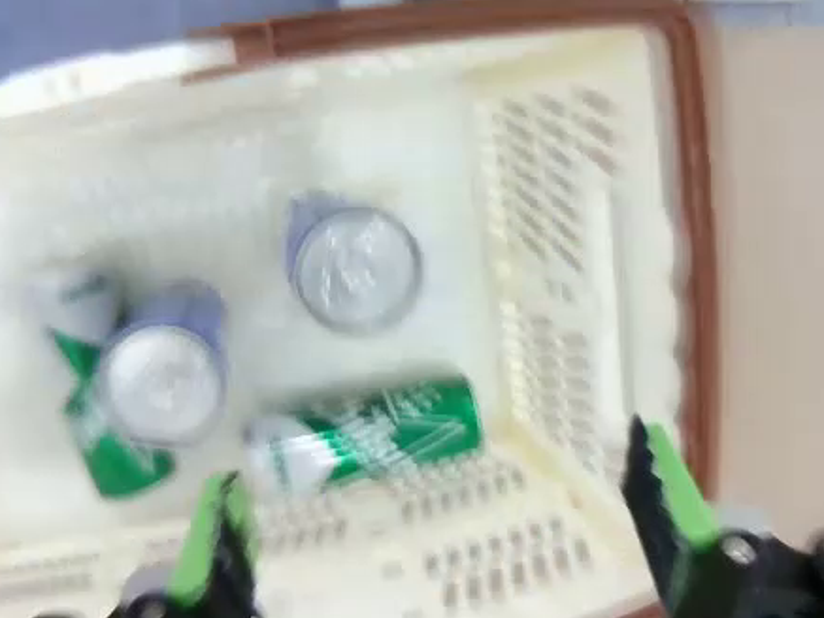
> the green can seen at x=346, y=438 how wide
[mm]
49 mm
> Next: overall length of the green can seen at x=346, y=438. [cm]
13.3 cm
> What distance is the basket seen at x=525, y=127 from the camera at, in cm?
32.8 cm
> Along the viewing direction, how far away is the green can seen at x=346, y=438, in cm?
36.6 cm
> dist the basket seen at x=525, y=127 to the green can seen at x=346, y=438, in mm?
190 mm
